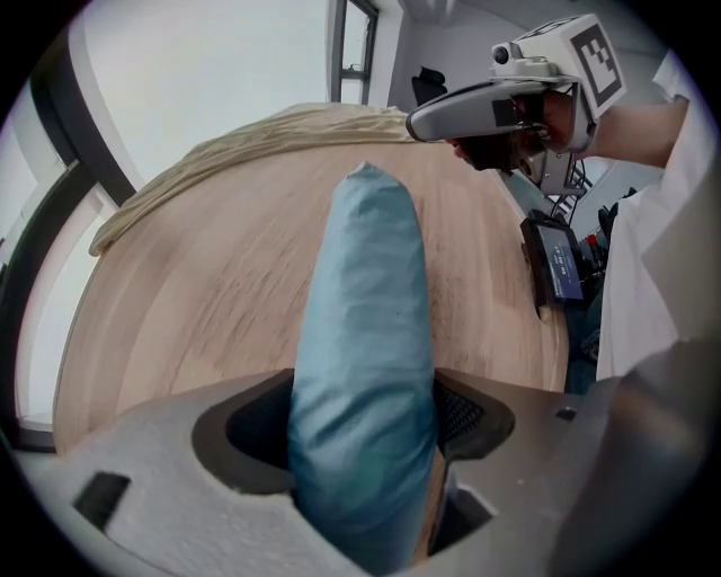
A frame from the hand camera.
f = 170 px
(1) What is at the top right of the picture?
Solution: It is a hand-held gripper device with a black-and-white marker on it, worn or held by a person.
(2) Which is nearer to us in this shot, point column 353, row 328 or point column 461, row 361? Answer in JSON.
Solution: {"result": "point column 353, row 328"}
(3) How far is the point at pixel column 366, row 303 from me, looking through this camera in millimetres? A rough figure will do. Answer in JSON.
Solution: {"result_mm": 73}
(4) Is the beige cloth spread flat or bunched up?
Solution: It is bunched up along the edge of the table.
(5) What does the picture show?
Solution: A gripper's wide-angle view of a long light-blue fabric-like object over a wooden table, with a person's hand in another gripper device at the upper right.
